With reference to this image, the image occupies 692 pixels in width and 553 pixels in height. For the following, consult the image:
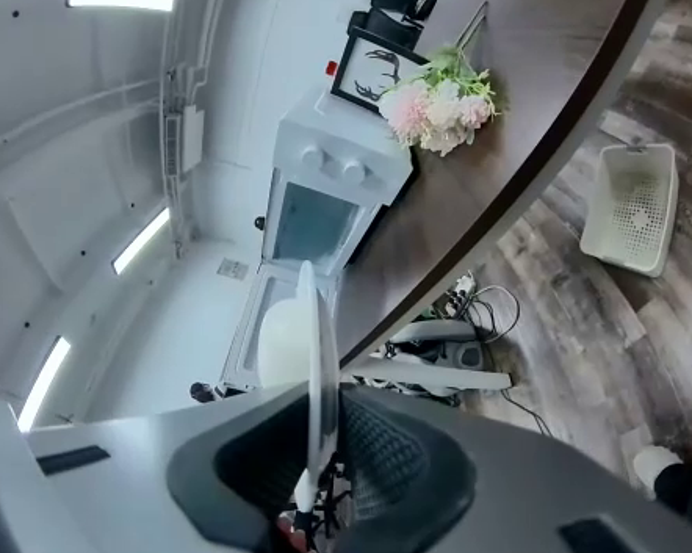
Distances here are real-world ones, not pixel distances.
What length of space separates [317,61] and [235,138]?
5.613 ft

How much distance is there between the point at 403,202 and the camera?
1.451 ft

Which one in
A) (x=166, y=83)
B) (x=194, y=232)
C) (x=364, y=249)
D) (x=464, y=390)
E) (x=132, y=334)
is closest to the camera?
(x=364, y=249)

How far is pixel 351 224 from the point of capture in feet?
2.013

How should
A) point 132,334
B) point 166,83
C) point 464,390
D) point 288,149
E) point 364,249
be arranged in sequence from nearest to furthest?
point 288,149 < point 364,249 < point 464,390 < point 166,83 < point 132,334

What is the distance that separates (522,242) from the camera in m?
0.959

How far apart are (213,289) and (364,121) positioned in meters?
4.339

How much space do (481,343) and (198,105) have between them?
4471 millimetres

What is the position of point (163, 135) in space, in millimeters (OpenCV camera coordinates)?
(-2505, -1946, 2452)

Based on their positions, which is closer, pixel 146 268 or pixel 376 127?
pixel 376 127

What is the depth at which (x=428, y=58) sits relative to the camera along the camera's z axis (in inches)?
13.85

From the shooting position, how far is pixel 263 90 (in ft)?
8.731

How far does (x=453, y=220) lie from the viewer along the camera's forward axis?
281 millimetres

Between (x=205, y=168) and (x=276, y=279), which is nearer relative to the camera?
(x=276, y=279)

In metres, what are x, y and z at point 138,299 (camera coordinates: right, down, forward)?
(-3.468, 0.418, 3.176)

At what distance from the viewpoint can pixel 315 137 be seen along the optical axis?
1.163 feet

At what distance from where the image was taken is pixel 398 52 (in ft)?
1.154

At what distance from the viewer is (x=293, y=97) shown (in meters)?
2.761

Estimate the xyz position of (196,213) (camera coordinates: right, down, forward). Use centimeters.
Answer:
(-310.5, -129.9, 431.8)

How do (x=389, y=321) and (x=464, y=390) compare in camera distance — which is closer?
(x=389, y=321)

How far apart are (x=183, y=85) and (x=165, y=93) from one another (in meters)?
0.309

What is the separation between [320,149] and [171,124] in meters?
3.653

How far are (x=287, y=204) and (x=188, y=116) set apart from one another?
3550 mm
